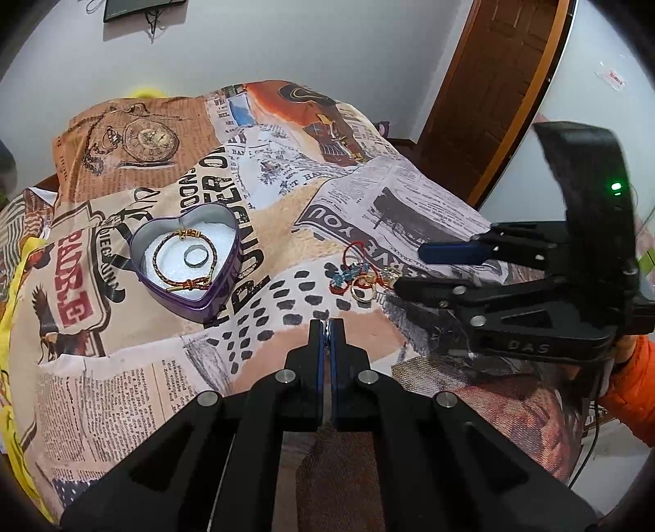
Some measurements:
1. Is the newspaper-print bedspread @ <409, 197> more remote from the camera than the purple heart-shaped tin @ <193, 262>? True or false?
True
